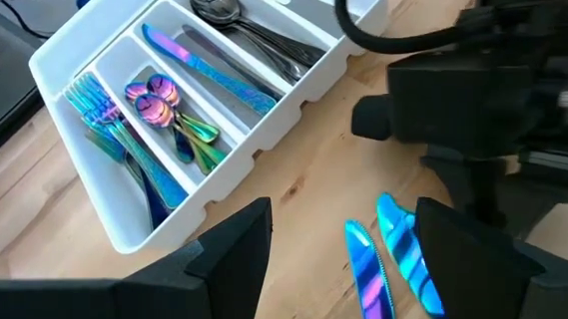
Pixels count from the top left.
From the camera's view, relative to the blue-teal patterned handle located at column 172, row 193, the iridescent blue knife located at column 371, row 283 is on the right.
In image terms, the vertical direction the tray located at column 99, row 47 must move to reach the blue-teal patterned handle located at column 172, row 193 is down.
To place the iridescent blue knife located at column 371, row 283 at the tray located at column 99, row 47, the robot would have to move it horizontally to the left in the image.
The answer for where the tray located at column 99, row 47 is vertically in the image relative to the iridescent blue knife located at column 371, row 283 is up.
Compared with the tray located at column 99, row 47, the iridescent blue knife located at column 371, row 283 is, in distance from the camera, closer.
